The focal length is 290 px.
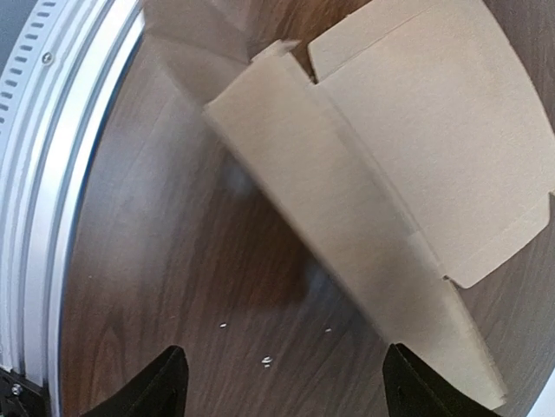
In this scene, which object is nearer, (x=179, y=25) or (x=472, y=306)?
(x=179, y=25)

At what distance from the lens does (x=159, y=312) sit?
0.200m

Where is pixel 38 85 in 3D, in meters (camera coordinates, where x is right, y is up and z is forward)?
(-0.197, 0.098, 0.167)

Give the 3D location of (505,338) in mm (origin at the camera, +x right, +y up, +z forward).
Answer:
(259, -152, 248)

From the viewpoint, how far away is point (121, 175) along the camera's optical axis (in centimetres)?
19.0

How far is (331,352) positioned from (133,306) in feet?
0.530

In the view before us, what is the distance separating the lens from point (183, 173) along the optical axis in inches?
7.75

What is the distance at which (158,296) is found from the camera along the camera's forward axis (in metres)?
0.199

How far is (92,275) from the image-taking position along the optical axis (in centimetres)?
19.1

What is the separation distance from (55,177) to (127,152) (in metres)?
0.066

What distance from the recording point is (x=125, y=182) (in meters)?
0.190

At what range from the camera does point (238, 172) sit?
0.203 meters

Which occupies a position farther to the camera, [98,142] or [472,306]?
[472,306]

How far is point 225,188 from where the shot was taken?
7.98 inches

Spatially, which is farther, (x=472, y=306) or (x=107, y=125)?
(x=472, y=306)

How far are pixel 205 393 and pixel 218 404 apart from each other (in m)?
0.016

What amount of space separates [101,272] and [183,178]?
0.322 feet
